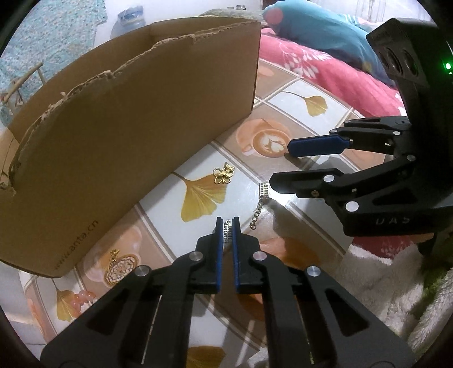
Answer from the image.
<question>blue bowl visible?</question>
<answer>No</answer>
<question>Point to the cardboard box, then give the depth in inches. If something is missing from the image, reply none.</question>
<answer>(x=127, y=113), 3.2 in</answer>
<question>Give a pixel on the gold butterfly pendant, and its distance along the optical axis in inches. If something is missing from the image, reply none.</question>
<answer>(x=224, y=175), 6.0 in</answer>
